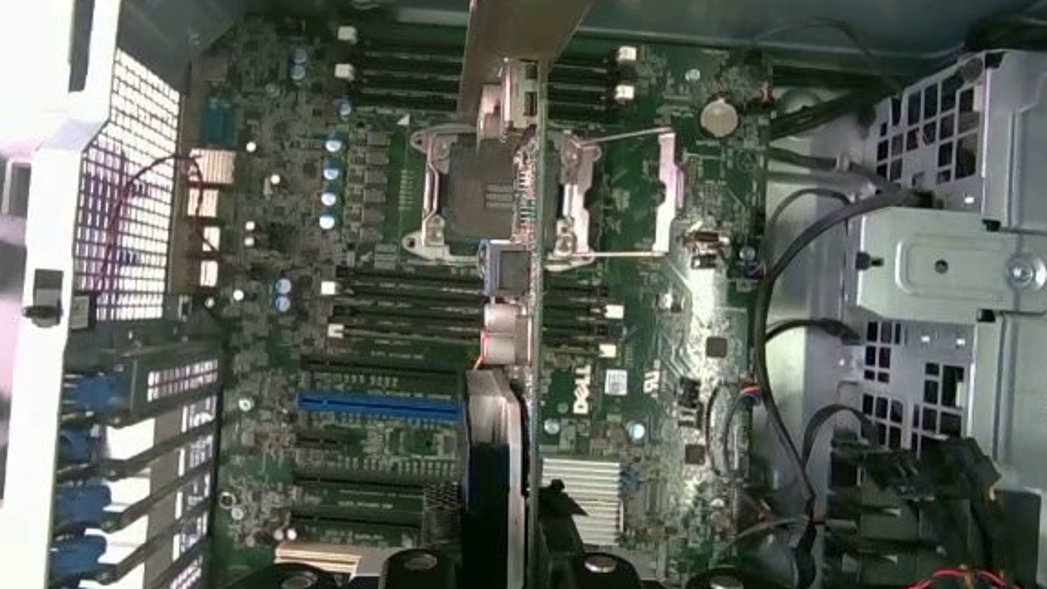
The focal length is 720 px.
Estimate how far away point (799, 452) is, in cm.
39.2
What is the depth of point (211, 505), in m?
0.39
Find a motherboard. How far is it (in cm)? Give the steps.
Position in the image: (353, 260)
Endpoints: (203, 299), (750, 299)
Span in the image = 750 - 203 = 547 px
Actual span ~ 29.0 cm
Depth = focal length * actual span / span in the image = 720 * 29.0 / 547 = 38.2 cm
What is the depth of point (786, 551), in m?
0.37
